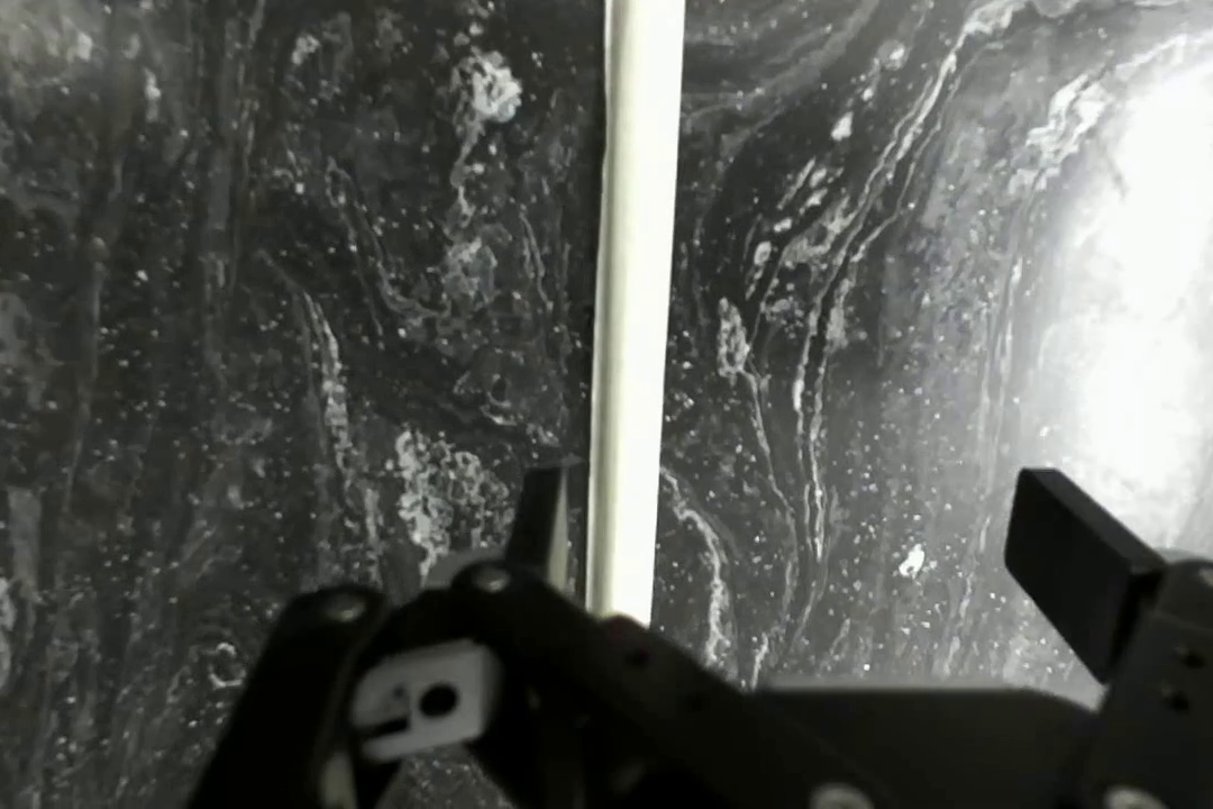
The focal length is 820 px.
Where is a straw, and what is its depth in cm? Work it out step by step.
Position in the image: (637, 280)
Endpoints: (595, 309), (668, 312)
Span in pixels = sqrt((668 - 595)^2 + (312 - 309)^2) = 73 px
Real span ≈ 1.8 cm
Distance = focal length * real span / span in pixels = 820 * 1.8 / 73 = 20.2 cm
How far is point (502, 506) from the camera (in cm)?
22.2
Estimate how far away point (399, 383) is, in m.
0.21
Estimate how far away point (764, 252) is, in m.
0.20
